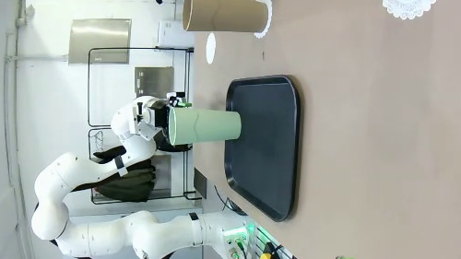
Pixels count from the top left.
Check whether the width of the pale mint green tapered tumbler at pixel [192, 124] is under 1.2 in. no
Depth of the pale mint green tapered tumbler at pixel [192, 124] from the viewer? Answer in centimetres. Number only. 71.5
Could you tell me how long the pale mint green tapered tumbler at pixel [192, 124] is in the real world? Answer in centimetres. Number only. 16.5
